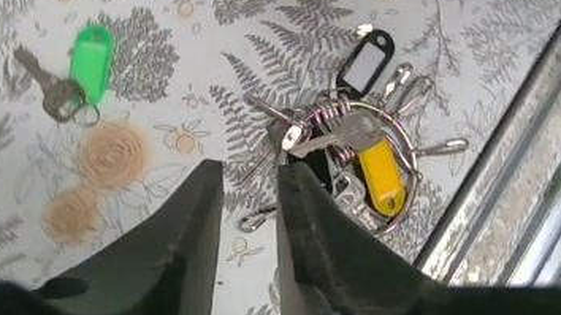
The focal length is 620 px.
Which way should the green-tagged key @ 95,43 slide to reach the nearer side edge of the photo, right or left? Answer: left
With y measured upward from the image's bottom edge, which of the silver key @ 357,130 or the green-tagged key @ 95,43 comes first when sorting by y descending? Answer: the green-tagged key
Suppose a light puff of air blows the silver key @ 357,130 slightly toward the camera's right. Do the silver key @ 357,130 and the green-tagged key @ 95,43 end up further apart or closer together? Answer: further apart
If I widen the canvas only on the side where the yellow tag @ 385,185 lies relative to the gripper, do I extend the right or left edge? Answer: right
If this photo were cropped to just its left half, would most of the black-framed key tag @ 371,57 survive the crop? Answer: no
